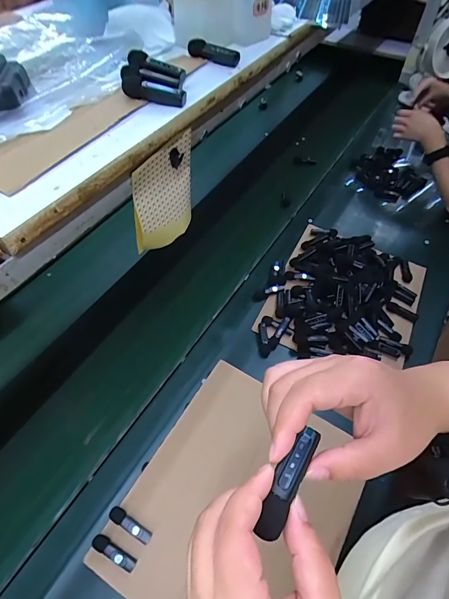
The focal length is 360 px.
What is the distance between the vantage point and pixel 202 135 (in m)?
0.419

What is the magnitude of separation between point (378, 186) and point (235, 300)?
1.825 ft

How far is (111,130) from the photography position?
1.120 ft

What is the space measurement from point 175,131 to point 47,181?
136 millimetres

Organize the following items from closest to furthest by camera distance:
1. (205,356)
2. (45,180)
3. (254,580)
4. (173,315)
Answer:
(254,580)
(45,180)
(205,356)
(173,315)

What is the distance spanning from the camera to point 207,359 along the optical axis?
69.8 cm

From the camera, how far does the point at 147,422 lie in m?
0.636

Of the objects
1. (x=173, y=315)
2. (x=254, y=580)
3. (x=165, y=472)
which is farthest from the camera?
(x=173, y=315)

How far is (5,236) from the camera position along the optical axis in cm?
25.8

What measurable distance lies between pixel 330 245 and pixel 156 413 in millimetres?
521

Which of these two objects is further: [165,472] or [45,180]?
[165,472]

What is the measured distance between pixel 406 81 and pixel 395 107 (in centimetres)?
10.9

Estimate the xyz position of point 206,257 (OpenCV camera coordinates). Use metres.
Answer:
(-0.055, -0.124, 1.089)

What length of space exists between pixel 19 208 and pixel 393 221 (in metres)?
0.926

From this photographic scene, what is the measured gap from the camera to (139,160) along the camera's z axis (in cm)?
33.6

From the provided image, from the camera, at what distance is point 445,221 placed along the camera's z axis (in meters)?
0.931

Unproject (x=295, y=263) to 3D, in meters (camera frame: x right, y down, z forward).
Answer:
(0.160, -0.080, 0.815)

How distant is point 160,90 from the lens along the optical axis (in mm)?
362

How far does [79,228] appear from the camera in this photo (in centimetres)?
31.8

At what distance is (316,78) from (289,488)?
1.713m

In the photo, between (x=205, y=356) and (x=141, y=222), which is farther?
(x=205, y=356)

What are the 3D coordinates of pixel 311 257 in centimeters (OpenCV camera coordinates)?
(19.4, -9.3, 81.4)

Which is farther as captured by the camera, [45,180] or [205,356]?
[205,356]
